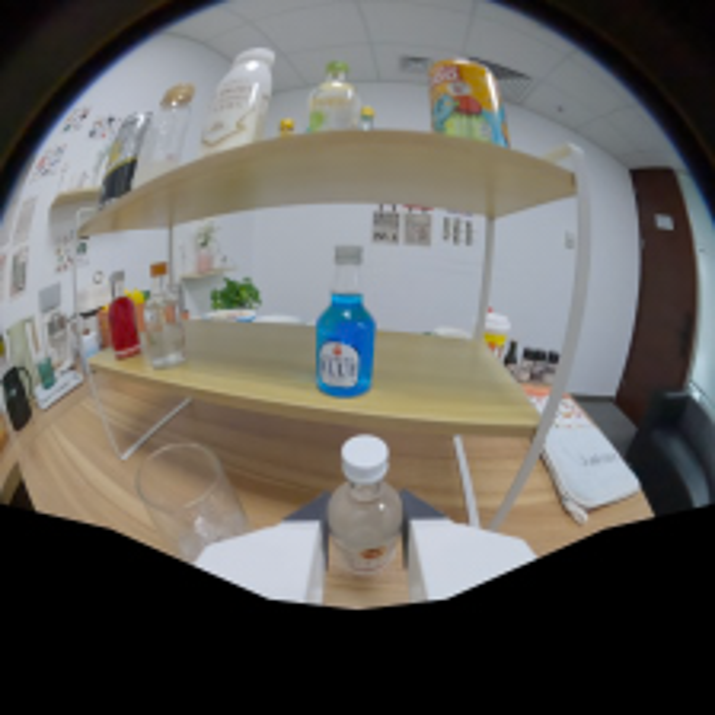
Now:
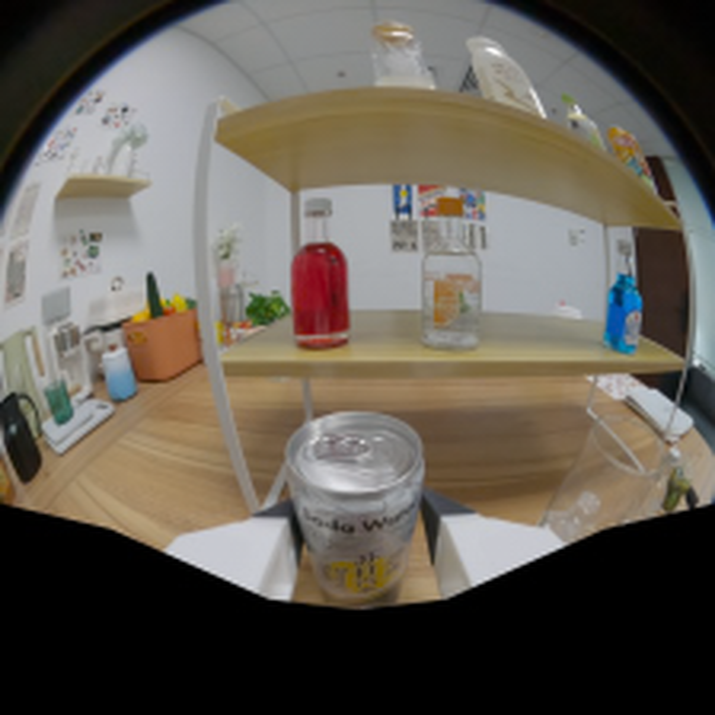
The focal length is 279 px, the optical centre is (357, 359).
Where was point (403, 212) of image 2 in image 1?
[387, 204]
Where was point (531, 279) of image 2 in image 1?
[517, 279]
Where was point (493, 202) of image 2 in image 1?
hidden
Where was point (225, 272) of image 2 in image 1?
[203, 258]
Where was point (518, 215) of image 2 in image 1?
hidden
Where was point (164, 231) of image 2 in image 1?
hidden
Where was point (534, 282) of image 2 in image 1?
[520, 283]
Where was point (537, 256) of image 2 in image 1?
[526, 257]
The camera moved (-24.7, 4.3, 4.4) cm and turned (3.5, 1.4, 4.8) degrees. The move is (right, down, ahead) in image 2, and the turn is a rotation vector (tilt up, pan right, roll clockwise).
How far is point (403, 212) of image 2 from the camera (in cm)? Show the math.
In image 1: (387, 204)
Lens distortion: too large to triangulate
Estimated depth ≈ 172.8 cm
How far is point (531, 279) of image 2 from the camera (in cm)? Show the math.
In image 1: (517, 279)
Lens distortion: too large to triangulate
Estimated depth ≈ 177.0 cm
